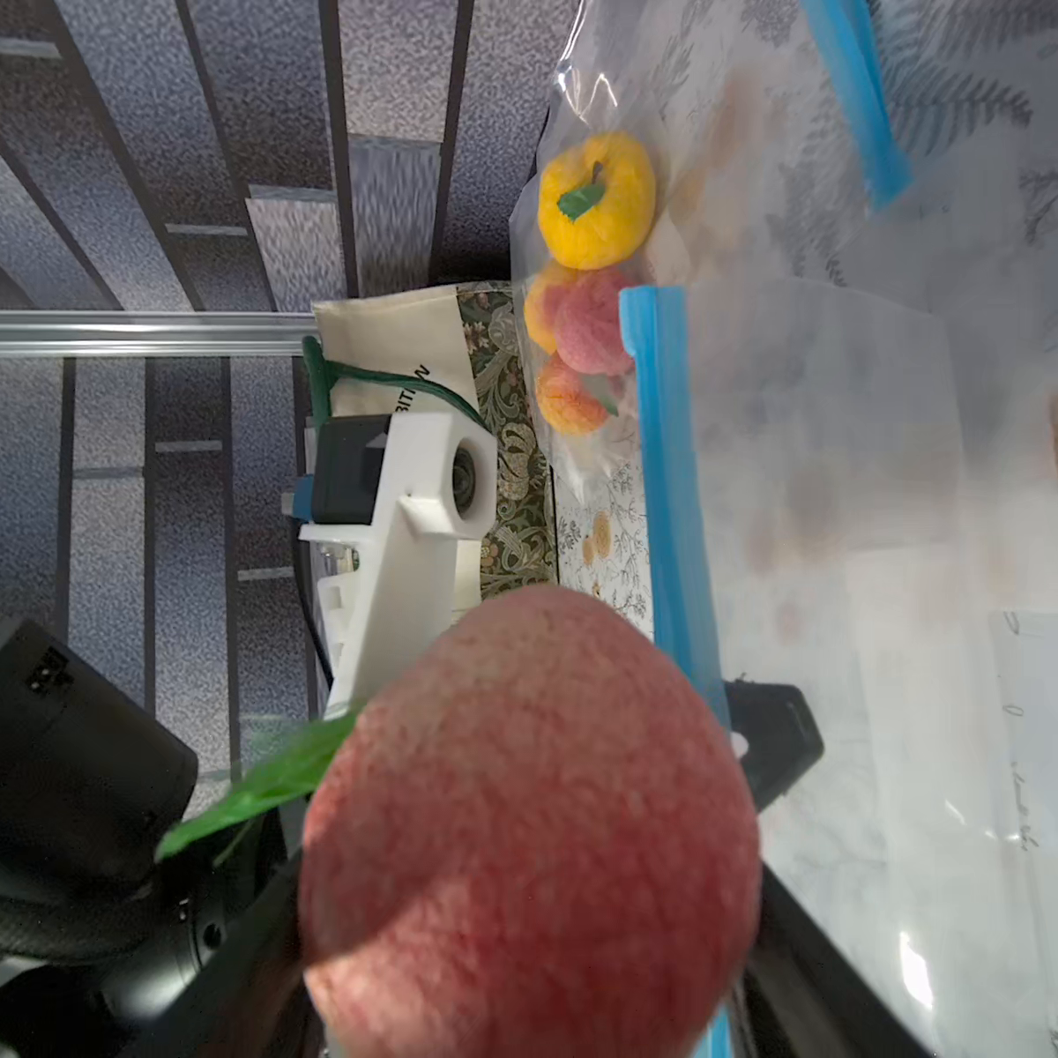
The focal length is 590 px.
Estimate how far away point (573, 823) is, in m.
0.072
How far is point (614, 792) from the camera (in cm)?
7.4
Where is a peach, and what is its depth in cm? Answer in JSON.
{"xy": [532, 825], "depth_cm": 7.2}
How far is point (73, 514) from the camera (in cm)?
67.8
